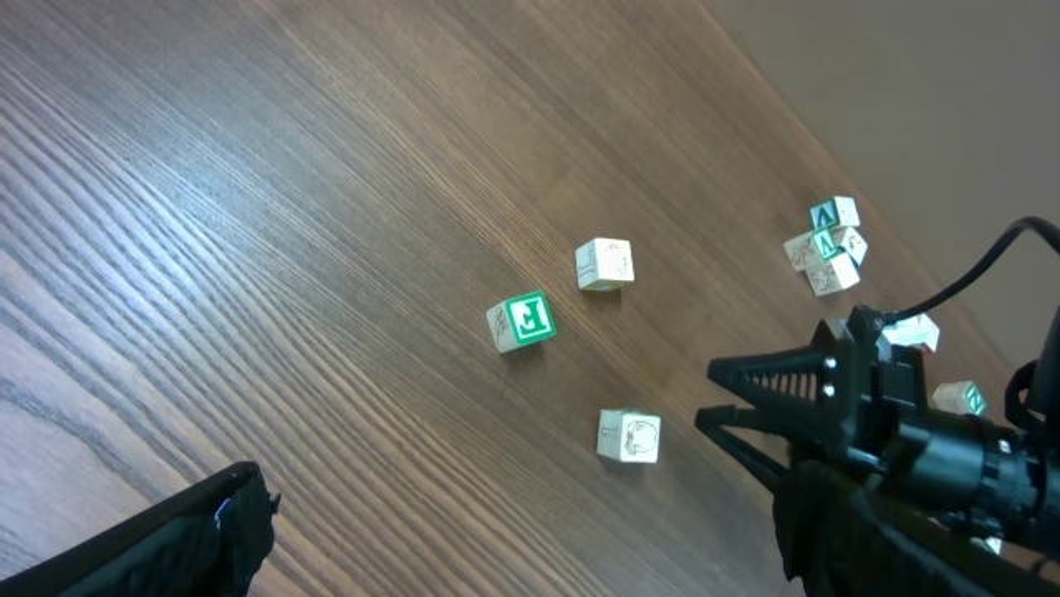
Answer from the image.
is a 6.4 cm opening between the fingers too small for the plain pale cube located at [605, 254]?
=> nope
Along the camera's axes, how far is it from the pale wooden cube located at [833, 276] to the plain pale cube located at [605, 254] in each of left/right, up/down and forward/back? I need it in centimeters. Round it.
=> 23 cm left, then 1 cm up, then 12 cm back
